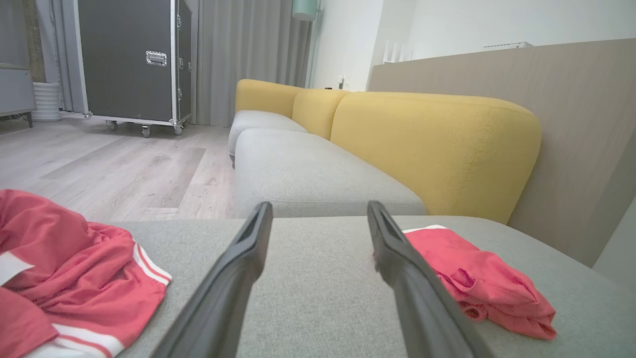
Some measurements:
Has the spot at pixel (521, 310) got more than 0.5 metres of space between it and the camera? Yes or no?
no

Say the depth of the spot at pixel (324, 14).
~2.84 metres

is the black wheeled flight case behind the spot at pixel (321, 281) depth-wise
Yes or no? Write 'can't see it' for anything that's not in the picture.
yes

